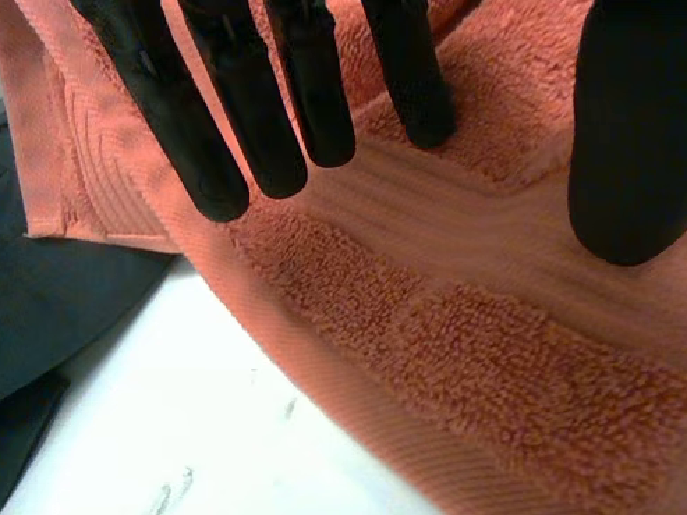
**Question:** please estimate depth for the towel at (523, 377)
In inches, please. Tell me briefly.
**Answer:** About 4.5 inches.

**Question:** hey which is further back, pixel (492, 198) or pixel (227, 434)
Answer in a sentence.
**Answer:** It's pixel (227, 434).

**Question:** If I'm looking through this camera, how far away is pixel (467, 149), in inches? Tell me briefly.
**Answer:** Somewhere near 5.8 inches.

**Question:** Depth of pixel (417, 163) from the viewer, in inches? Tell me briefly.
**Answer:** 6.1 inches from the camera.

